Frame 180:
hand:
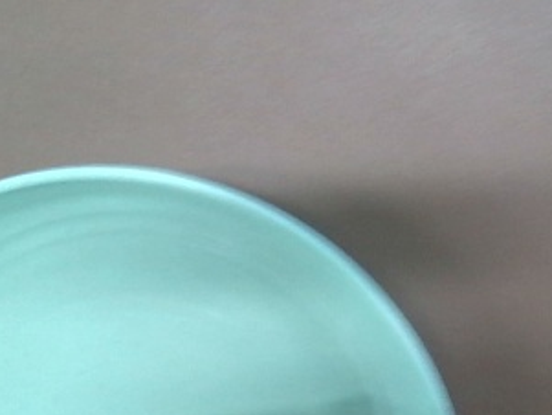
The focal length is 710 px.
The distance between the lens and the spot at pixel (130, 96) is 22.0 cm.
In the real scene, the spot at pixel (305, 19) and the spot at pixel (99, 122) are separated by 6.9 cm, point to point.
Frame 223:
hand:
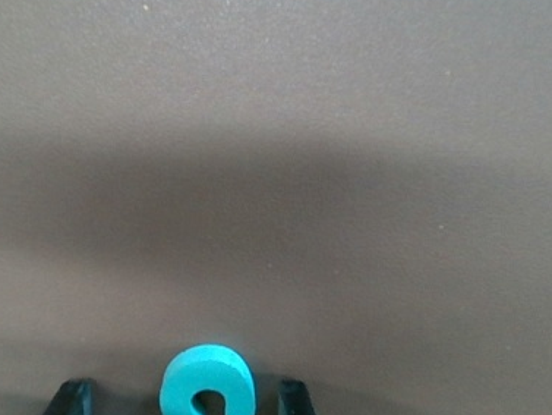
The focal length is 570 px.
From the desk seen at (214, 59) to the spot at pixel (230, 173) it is 2.8 cm.
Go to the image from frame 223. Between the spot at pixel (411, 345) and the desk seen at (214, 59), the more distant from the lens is the spot at pixel (411, 345).
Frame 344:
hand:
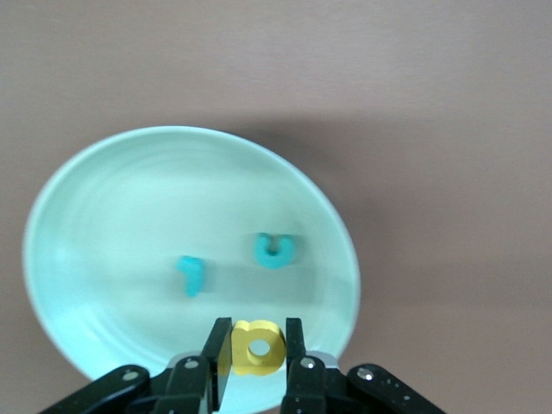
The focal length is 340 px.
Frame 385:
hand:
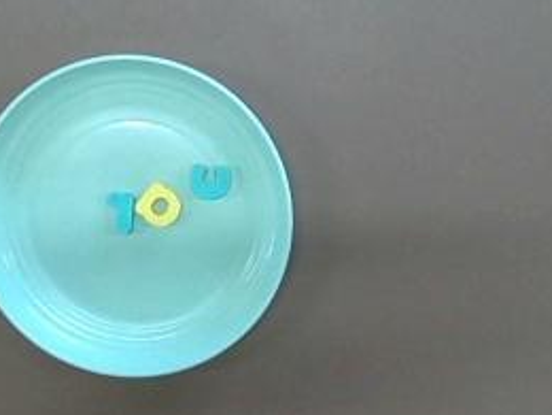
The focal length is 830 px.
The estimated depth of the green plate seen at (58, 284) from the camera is 52.0 cm.
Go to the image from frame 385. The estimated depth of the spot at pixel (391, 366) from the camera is 54.0 cm.
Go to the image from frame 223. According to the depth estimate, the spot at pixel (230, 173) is 14.3 cm from the camera.
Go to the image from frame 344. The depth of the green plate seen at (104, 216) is 20.5 cm.
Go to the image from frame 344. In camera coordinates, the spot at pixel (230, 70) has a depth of 18.3 cm.
